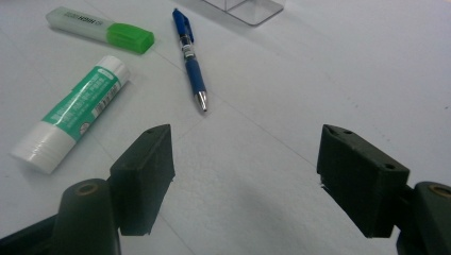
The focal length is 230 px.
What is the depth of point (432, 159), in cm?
16.4
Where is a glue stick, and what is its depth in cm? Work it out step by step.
Position in the image: (44, 146)
Edges: (26, 165), (125, 67)
Size in the image = √((125 - 26)² + (165 - 67)²) = 139 px
Physical size ≈ 9.4 cm
Distance = focal length · physical size / size in the image = 230 · 9.4 / 139 = 15.6 cm
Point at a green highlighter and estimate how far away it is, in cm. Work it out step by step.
Position in the image: (124, 35)
Edges: (96, 40), (102, 19)
Size in the image = √((102 - 96)² + (40 - 19)²) = 22 px
Physical size ≈ 2.2 cm
Distance = focal length · physical size / size in the image = 230 · 2.2 / 22 = 23.0 cm
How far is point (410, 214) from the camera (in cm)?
6.4
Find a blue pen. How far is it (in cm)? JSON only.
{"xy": [182, 21], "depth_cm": 24.0}
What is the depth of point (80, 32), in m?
0.23
